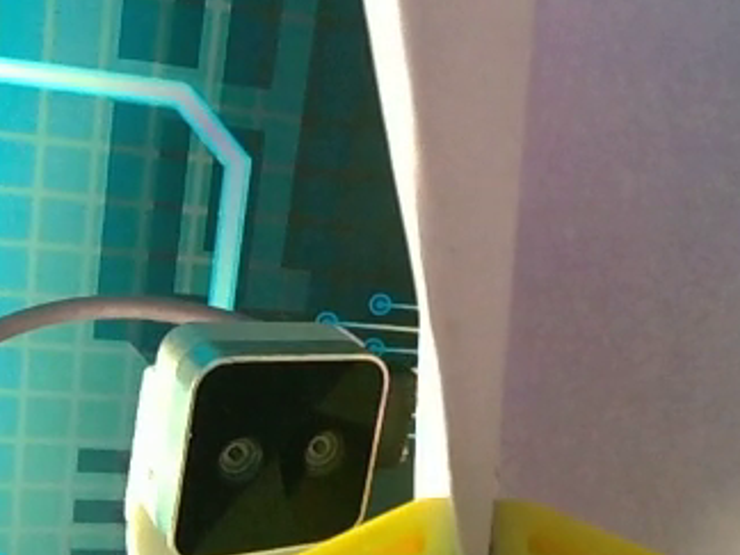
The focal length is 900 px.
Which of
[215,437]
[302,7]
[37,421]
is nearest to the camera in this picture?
[215,437]

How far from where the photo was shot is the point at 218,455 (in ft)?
0.590

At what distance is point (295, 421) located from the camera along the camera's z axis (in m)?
0.185

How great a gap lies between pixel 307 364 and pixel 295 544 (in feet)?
0.132

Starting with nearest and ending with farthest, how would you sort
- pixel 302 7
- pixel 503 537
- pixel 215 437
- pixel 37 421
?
1. pixel 503 537
2. pixel 215 437
3. pixel 302 7
4. pixel 37 421

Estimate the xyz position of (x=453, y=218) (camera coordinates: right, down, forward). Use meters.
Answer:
(0.006, -0.004, 0.065)

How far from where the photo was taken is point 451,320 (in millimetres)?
67

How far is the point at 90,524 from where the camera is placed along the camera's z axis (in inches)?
28.07

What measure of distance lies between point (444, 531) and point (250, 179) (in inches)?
23.18

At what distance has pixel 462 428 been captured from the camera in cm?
7.0

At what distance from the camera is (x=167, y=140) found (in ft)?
2.097

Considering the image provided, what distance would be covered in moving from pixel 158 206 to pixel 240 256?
69 millimetres

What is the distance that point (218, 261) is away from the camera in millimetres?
672

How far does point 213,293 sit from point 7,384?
15.5 centimetres

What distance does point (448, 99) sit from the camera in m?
0.063

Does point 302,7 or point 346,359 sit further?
point 302,7

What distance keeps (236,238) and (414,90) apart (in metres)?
0.615

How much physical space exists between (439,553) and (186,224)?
0.602 meters

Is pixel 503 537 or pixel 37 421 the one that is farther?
pixel 37 421

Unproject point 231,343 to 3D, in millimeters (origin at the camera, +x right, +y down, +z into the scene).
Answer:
(-26, 13, 179)

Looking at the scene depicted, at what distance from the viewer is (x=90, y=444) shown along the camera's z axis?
692 mm

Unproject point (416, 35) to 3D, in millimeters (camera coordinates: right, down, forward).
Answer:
(3, -17, 61)
